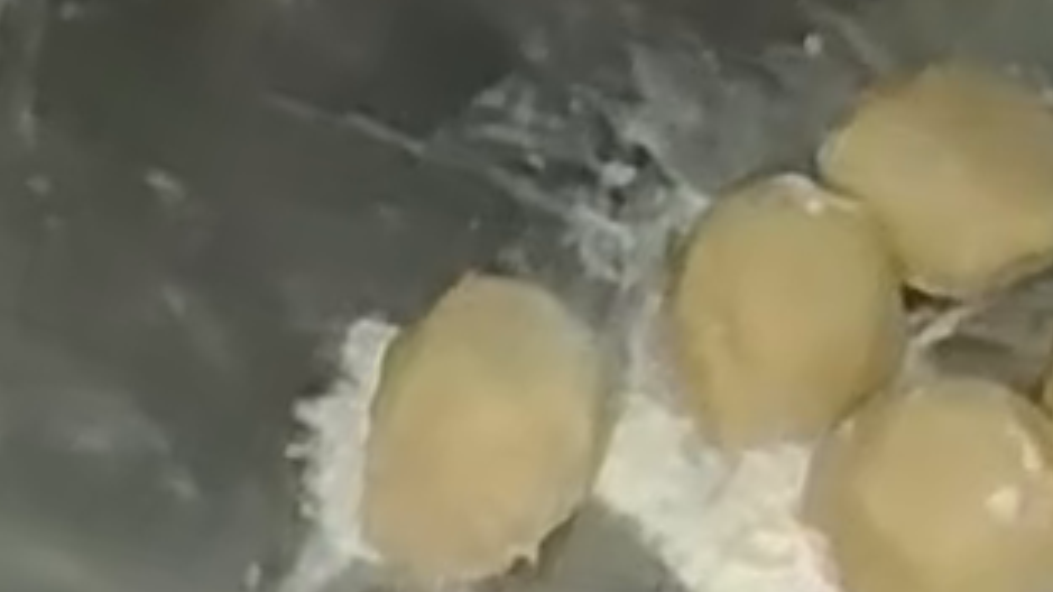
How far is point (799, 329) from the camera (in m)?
0.514
